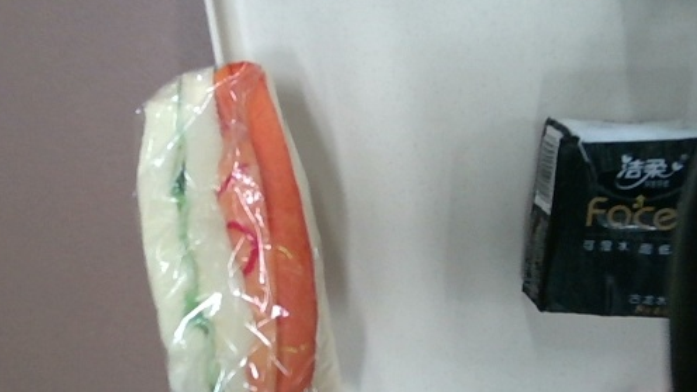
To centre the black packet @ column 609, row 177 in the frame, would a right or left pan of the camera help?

Right.

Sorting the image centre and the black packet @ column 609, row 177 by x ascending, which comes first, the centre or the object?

The centre.

